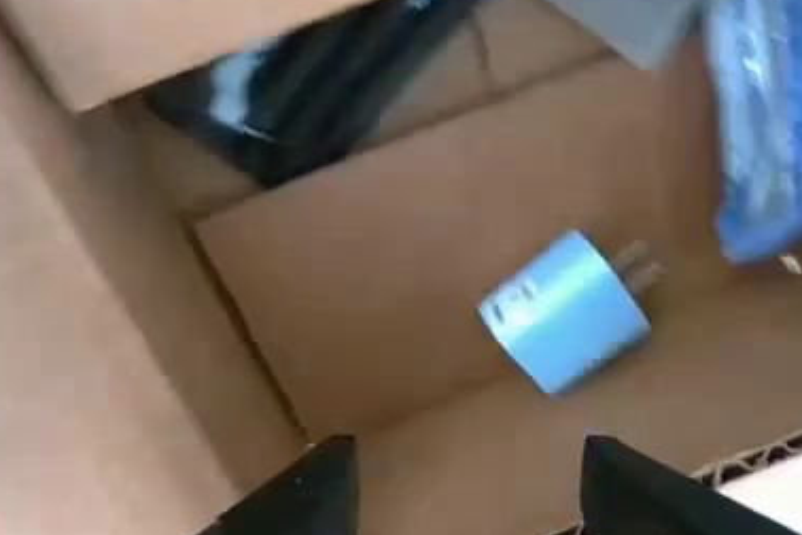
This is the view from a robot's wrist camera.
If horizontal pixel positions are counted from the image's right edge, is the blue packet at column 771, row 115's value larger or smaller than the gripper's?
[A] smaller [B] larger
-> [A]
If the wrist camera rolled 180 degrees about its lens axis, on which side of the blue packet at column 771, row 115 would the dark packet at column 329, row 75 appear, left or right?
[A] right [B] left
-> [A]
